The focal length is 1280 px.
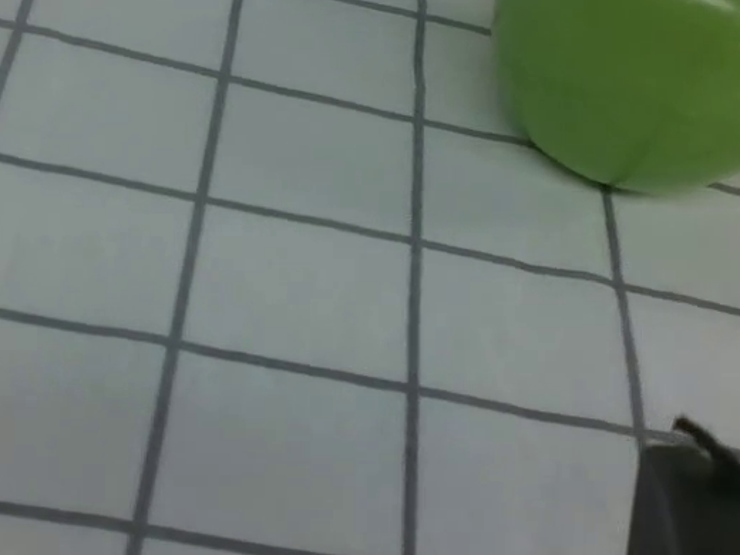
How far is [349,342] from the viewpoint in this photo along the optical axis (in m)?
0.256

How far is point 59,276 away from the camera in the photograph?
246 millimetres

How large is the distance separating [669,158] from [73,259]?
0.134 m

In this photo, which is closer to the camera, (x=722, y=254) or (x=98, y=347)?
(x=98, y=347)

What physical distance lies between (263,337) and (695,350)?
0.317 feet

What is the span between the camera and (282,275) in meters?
0.263

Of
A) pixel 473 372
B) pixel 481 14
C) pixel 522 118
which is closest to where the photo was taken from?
pixel 473 372

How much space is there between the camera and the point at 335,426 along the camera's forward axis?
0.242 metres

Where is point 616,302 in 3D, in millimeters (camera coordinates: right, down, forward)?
(54, 5, 286)

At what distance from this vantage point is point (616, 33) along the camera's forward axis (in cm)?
27.1

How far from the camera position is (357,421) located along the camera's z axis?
244mm

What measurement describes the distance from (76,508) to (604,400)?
11.0 cm

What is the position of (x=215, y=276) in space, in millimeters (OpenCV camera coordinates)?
(-31, 0, 257)

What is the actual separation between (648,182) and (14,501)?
0.535 feet

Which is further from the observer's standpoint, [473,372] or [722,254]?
[722,254]

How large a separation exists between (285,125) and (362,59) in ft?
0.116

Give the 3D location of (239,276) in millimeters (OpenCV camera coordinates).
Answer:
(-26, 0, 259)

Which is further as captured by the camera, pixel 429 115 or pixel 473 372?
pixel 429 115

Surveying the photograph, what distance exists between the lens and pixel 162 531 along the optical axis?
0.217m

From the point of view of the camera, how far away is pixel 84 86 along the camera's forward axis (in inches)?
11.13

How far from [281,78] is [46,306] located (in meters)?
0.091

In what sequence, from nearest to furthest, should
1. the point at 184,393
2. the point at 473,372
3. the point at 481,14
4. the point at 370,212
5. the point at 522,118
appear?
the point at 184,393
the point at 473,372
the point at 370,212
the point at 522,118
the point at 481,14

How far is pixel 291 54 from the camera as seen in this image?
0.310 meters
